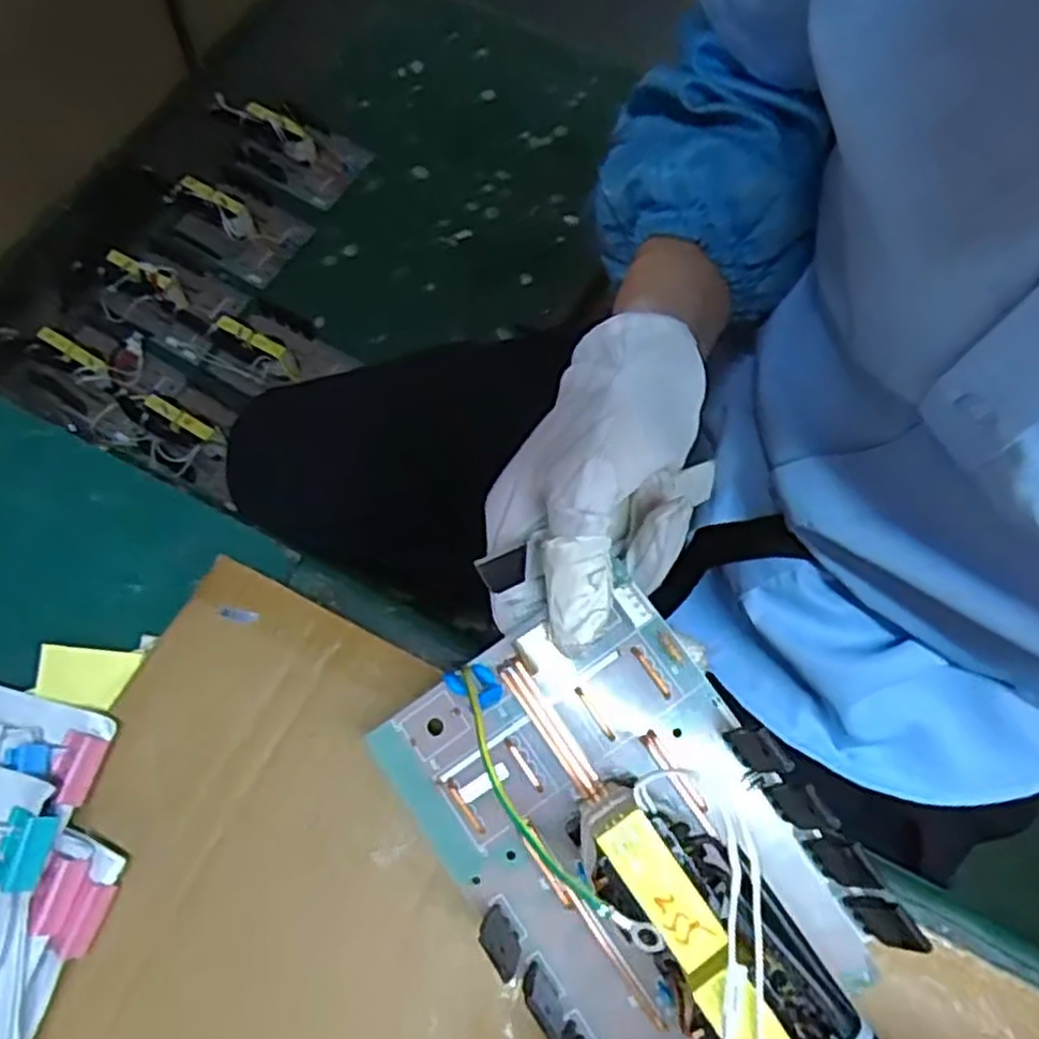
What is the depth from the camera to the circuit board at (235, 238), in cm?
99.9
